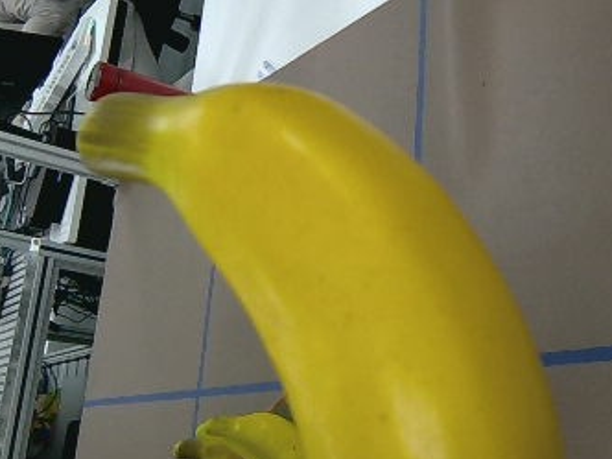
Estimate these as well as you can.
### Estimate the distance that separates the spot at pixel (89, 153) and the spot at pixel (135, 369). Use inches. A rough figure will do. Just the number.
43

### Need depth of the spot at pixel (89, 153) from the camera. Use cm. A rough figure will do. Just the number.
20

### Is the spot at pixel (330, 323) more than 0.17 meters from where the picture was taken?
No

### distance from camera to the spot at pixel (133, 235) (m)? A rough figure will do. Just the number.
1.38

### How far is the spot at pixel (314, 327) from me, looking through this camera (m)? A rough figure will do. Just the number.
0.13

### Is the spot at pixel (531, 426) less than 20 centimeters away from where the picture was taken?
Yes

